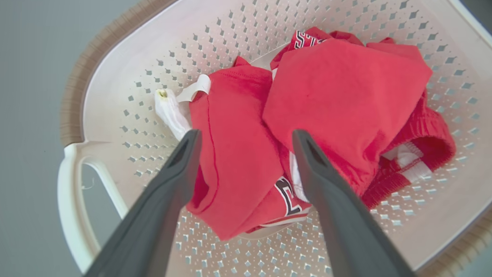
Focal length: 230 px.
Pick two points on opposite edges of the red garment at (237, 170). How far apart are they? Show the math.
Actual size ≈ 14.2 cm
Opposite edges: (209, 75), (254, 227)
Size in the image = √((254 − 209)² + (227 − 75)²) = 159 px
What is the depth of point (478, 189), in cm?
14.2
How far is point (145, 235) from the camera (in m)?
0.06
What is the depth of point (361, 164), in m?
0.16
